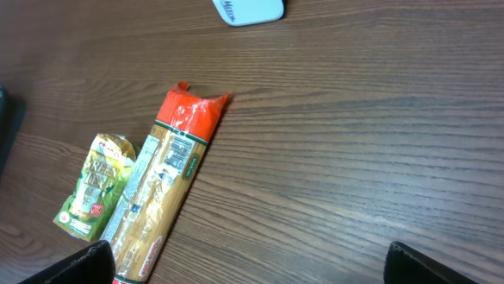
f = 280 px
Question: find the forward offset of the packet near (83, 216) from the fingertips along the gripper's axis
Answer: 0.207 metres

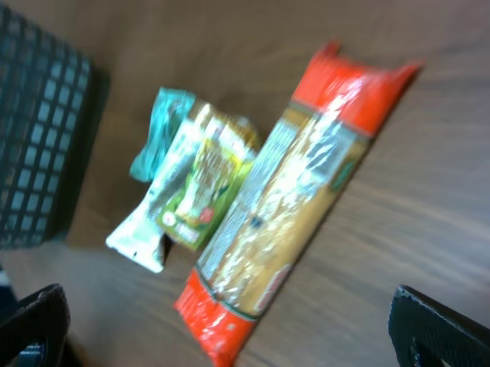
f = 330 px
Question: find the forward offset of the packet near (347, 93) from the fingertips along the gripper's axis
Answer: 0.194 metres

